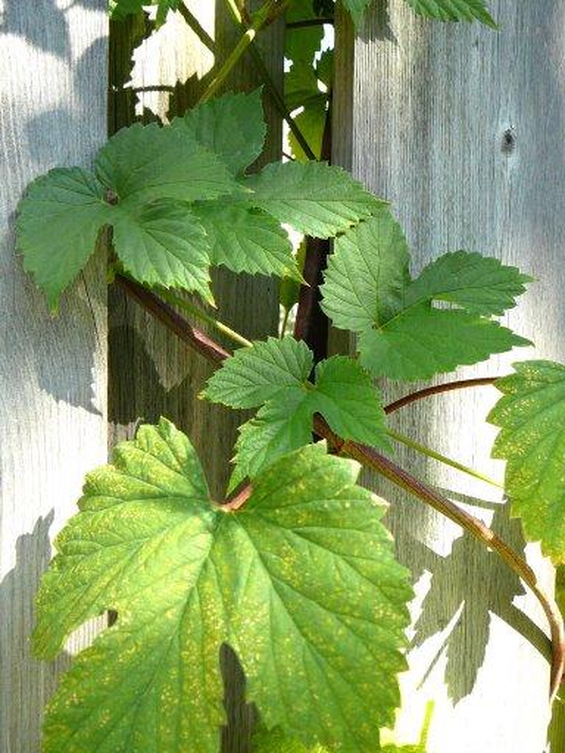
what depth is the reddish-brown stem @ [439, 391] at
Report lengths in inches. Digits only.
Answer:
30.2
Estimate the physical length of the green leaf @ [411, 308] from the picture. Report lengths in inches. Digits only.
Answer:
4.5
